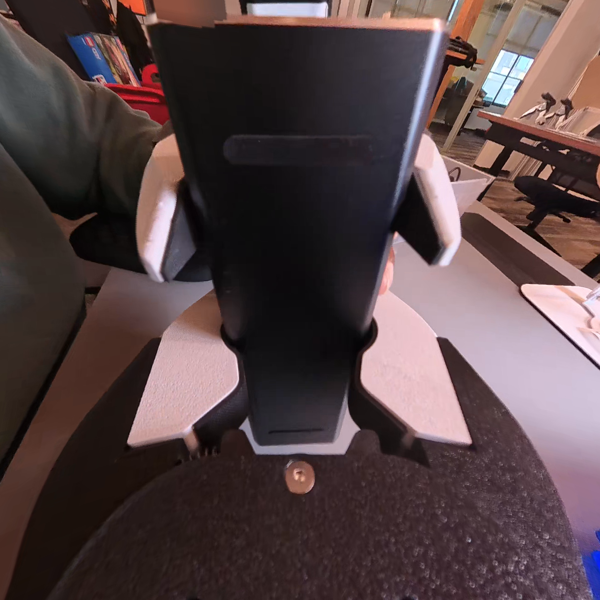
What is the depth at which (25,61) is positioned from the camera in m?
0.208

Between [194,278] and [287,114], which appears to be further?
[194,278]

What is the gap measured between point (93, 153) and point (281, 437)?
0.345 metres

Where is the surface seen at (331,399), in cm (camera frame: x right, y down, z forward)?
(1.3, 4.1, 10.4)

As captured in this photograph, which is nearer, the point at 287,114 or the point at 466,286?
the point at 287,114

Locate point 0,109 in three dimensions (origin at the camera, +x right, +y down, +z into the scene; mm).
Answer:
(-246, -156, 207)

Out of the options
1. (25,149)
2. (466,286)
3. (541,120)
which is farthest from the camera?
(541,120)

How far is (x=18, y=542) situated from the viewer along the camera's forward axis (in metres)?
0.127

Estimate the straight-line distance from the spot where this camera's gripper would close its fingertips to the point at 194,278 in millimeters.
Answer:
176

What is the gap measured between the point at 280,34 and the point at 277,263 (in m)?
0.042

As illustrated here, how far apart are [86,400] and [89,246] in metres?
0.176

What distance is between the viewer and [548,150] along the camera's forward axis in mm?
1488

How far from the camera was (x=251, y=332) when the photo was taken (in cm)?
8.1

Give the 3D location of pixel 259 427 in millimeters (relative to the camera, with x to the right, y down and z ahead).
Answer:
(-18, 58, 115)

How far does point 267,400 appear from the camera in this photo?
0.337ft

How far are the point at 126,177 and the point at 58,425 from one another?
253mm

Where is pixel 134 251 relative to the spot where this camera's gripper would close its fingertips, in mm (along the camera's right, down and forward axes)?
(-178, -44, 127)

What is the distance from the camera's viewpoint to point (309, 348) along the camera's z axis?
8.6cm

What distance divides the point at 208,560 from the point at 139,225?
0.224 feet

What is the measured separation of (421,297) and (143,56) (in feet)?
14.445

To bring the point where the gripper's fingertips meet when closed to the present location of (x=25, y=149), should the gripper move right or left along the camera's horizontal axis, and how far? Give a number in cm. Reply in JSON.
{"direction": "left", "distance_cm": 25.2}

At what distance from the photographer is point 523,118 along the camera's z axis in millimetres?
1831

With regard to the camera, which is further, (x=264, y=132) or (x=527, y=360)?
(x=527, y=360)

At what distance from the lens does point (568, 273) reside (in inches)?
17.86

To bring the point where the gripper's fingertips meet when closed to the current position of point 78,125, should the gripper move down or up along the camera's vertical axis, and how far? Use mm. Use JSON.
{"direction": "up", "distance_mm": 167}

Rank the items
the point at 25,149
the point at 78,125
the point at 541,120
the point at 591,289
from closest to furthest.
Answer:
the point at 25,149 < the point at 78,125 < the point at 591,289 < the point at 541,120

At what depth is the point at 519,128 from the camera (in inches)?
60.44
